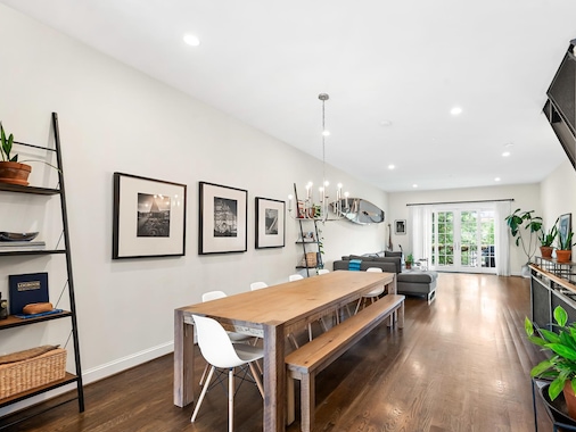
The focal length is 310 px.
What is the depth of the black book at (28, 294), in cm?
220.1
